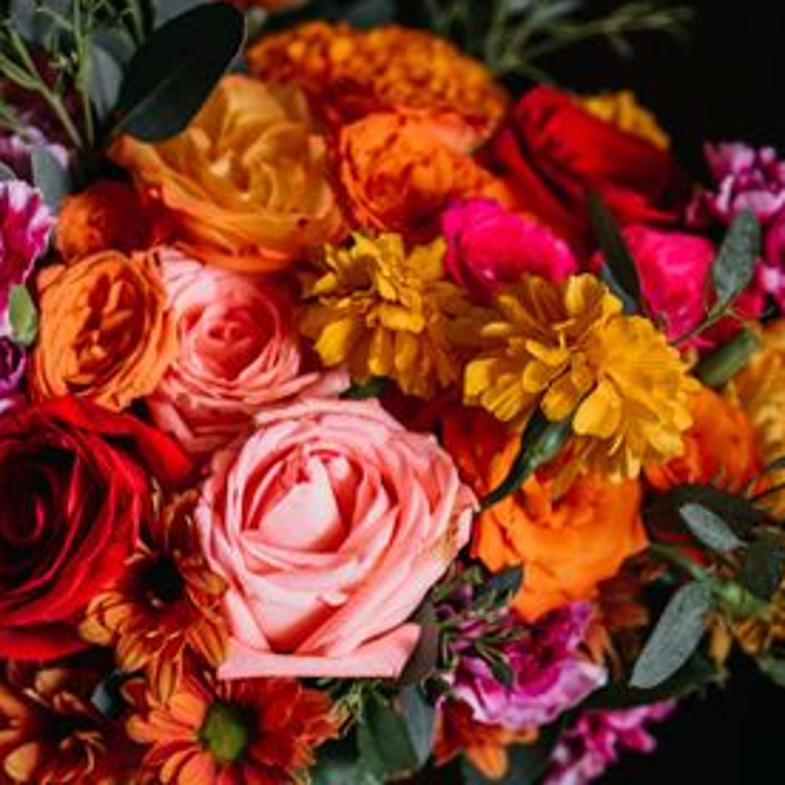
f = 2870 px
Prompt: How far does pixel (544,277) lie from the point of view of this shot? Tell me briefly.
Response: Along the camera's viewing axis, pixel (544,277) is 59.3 cm out.

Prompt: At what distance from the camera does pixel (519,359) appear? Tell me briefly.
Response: The distance from the camera to pixel (519,359) is 56.6 cm.

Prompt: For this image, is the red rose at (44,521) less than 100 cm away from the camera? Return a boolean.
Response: True

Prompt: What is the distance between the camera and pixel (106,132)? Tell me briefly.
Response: Looking through the camera, pixel (106,132) is about 62.9 cm away.

